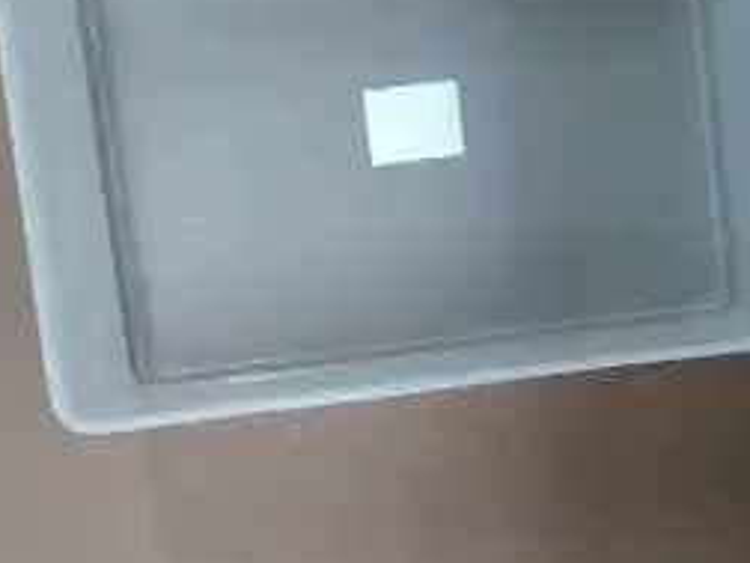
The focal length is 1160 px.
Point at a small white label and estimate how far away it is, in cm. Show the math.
Position in the image: (415, 123)
Edge pixels: (368, 128), (460, 117)
Apparent size = √((460 − 368)² + (128 − 117)²) = 93 px
Physical size ≈ 4.5 cm
Depth = focal length × physical size / apparent size = 1160 × 4.5 / 93 = 56.1 cm
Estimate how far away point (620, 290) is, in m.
0.570
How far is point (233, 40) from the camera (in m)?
0.559
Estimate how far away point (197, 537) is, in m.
0.579
